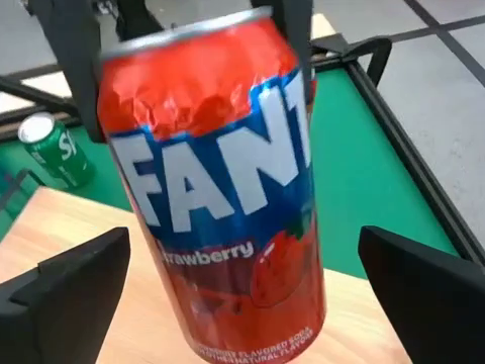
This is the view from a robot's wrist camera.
[request] Find the offset of the red can at (202, 106) from the fingertip point, expressed in the gripper frame.
[reply] 13 millimeters left, 45 millimeters up and 10 millimeters back
[request] how far the green can at (52, 147) from gripper fingers
[reply] roughly 437 millimeters
